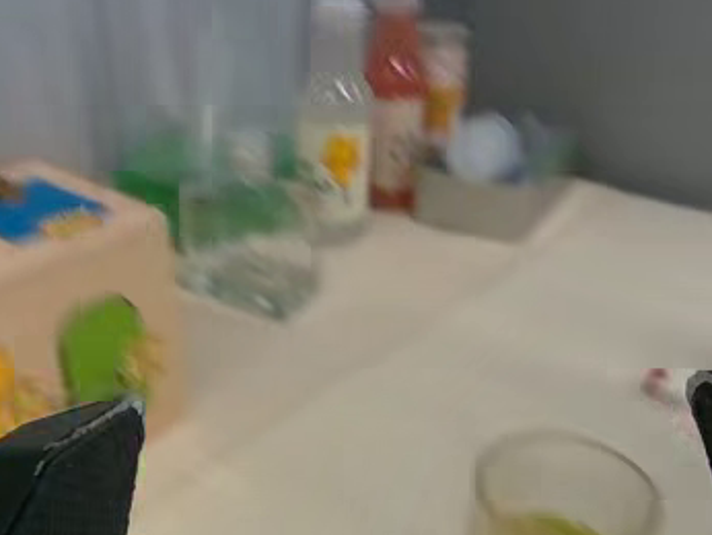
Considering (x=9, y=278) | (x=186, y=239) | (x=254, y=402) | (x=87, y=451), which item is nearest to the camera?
(x=87, y=451)

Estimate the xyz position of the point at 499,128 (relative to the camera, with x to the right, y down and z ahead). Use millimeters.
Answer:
(118, -114, 684)

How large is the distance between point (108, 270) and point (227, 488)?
12.4 cm

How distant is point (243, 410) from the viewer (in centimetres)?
46.0

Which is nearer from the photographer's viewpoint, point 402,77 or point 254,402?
point 254,402

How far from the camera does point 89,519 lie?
0.079 metres

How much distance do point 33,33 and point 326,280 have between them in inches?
10.01

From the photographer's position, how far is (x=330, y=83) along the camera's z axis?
24.93 inches

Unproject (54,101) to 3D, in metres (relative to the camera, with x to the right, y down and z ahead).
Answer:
(-0.189, -0.103, 0.511)

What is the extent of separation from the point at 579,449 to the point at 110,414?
25.8cm

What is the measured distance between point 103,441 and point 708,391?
0.236 ft

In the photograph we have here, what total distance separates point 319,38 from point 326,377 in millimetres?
276

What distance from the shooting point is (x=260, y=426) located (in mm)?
448

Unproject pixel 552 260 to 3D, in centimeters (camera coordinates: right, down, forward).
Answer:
(15.5, -0.5, 64.7)

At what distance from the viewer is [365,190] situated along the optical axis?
2.214 feet

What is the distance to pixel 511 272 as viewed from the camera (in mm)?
625

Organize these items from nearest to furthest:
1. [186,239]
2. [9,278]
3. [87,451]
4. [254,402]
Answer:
[87,451] → [9,278] → [254,402] → [186,239]

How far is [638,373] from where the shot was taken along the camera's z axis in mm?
501

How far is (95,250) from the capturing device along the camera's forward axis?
38.8 centimetres

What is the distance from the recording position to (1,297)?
1.166ft

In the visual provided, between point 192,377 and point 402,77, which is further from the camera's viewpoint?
point 402,77

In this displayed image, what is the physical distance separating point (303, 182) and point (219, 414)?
0.180 metres
